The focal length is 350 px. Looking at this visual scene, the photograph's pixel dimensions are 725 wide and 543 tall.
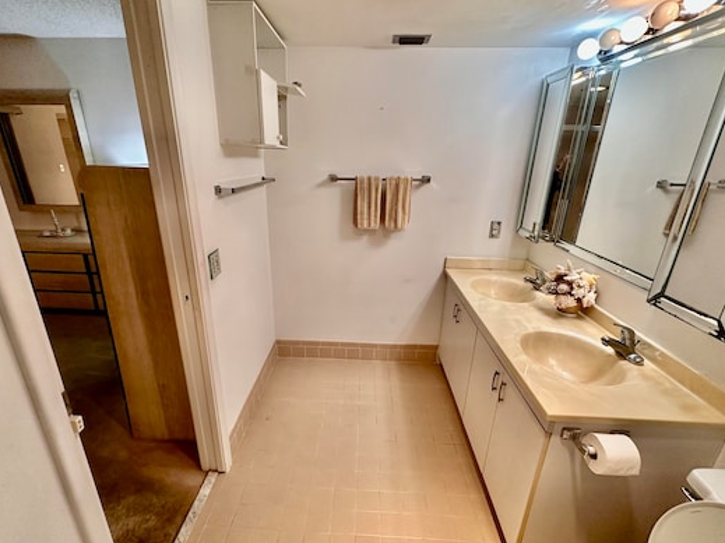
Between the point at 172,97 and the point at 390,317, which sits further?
the point at 390,317

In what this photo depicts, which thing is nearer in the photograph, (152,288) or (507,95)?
(152,288)

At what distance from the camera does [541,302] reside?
81.7 inches

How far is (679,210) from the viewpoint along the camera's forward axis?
4.07 feet

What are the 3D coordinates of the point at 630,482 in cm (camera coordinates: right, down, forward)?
(93, 74, 123)

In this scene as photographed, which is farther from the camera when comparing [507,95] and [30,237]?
[30,237]

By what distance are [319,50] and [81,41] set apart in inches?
78.4

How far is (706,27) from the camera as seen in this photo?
4.60 ft

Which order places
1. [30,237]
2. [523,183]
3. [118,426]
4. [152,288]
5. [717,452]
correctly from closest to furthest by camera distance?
[717,452] < [152,288] < [118,426] < [523,183] < [30,237]

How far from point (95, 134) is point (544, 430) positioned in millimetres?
3696

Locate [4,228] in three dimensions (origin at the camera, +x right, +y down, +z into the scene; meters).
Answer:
(-0.64, -0.08, 0.59)

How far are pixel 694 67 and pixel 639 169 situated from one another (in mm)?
391

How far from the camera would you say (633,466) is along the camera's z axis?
1081 mm

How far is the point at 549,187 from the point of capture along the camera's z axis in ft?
7.41

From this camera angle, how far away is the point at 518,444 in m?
1.37

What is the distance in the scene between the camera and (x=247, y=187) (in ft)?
6.22

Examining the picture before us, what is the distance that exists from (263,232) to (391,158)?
3.39ft

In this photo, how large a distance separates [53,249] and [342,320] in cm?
262

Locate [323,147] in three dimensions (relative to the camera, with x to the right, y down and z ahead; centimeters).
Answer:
(-28, -84, 243)

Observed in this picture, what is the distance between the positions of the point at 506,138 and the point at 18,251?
100 inches

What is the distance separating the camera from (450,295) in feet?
8.52

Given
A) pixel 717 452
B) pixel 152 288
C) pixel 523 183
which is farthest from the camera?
pixel 523 183

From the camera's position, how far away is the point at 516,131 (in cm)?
241
